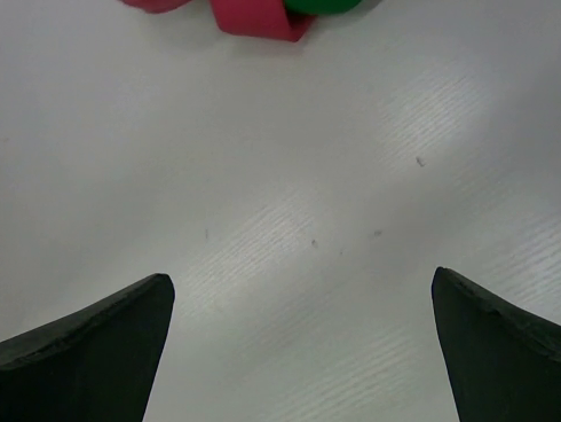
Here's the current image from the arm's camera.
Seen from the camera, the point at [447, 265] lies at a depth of 11.6 inches.
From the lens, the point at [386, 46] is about 11.7 inches away.
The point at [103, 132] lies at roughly 14.2 inches from the camera.
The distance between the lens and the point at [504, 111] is 11.0 inches.
